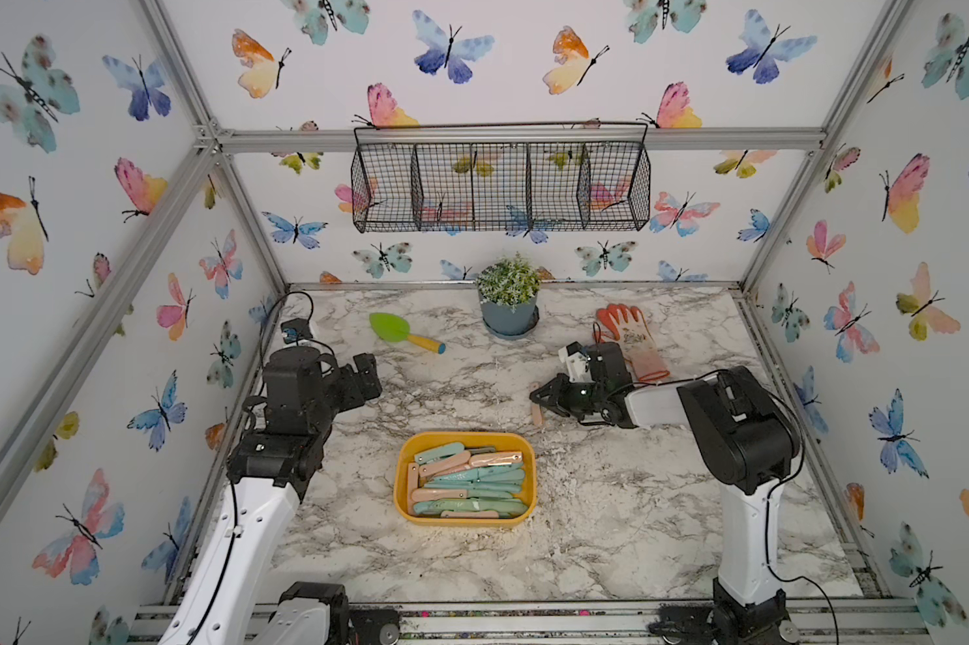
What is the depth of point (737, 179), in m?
1.046
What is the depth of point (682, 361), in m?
1.090
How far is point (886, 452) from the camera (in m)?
0.838
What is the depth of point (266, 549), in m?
0.475
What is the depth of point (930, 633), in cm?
75.6
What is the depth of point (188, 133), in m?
0.914
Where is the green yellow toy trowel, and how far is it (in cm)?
(392, 327), 116.1 cm
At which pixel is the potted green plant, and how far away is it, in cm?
(508, 287), 101.0 cm
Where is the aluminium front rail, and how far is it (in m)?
(497, 633), 0.767 m
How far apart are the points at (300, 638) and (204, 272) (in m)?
0.713
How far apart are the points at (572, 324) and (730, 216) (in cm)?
43.7
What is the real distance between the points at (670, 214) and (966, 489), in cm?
70.7
